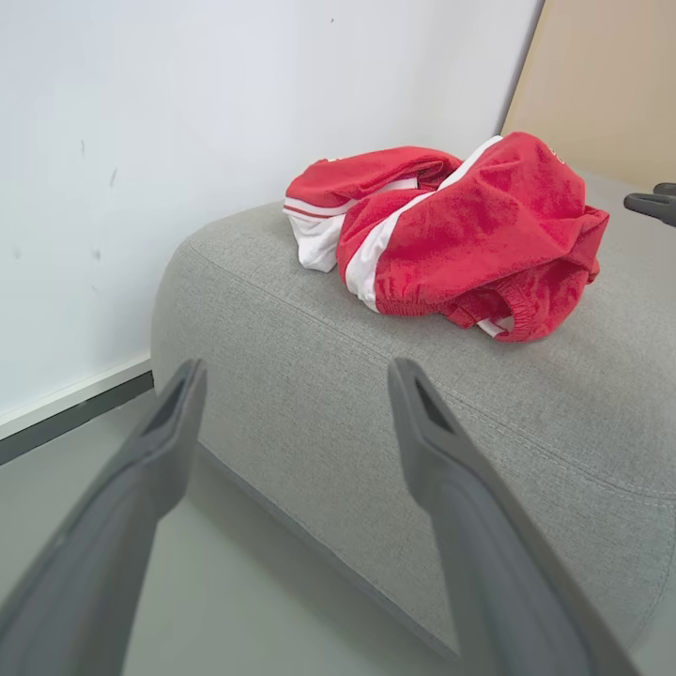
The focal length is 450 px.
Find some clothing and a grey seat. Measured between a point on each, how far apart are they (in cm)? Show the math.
Clothing: at (463, 240), depth ≈ 35.4 cm
Grey seat: at (588, 405), depth ≈ 33.3 cm
Offset in the image plane ≈ 15.4 cm
Depth offset = 35.4 − 33.3 = 2.1 cm
Straight-line distance = √(offset in the image plane² + depth offset²) = √(15.4² + 2.1²) = 15.5 cm
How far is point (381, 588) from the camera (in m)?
0.427
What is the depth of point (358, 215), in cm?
39.6
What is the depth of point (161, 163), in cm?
58.1
